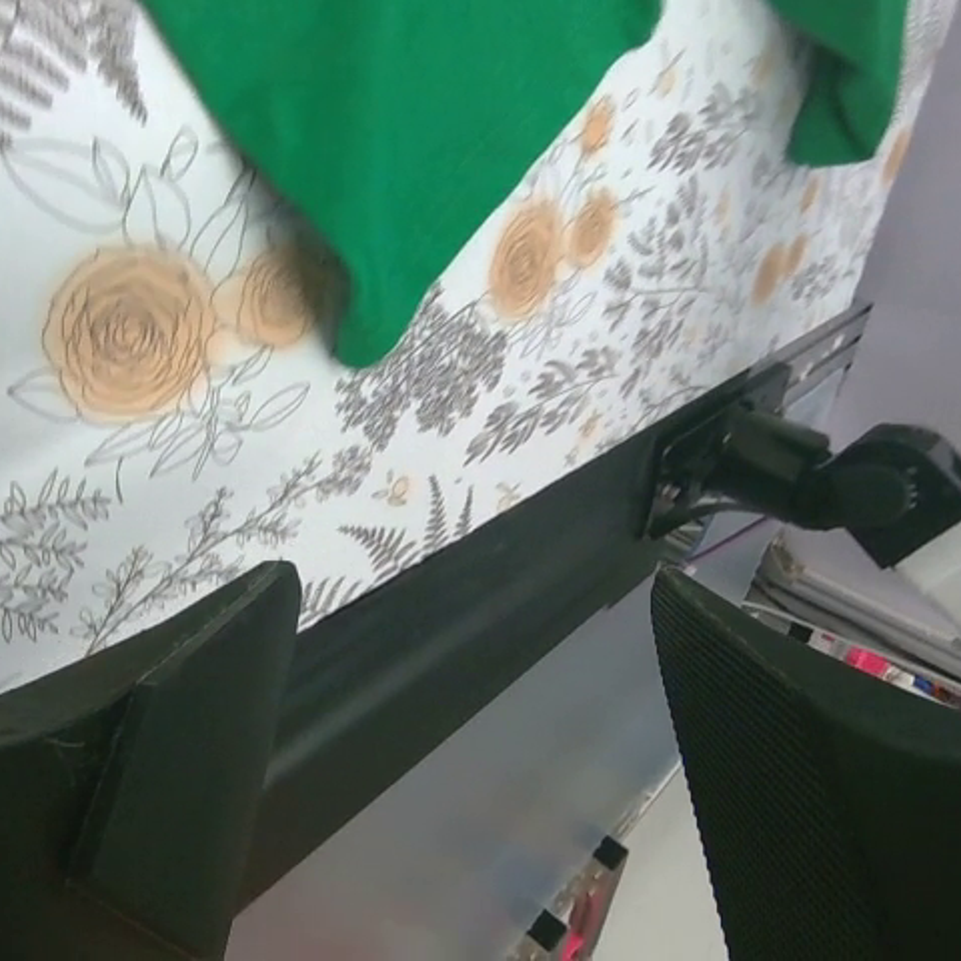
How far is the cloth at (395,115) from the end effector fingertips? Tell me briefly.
Distance from the claw tips to the cloth at (395,115) is estimated at 0.118 m.
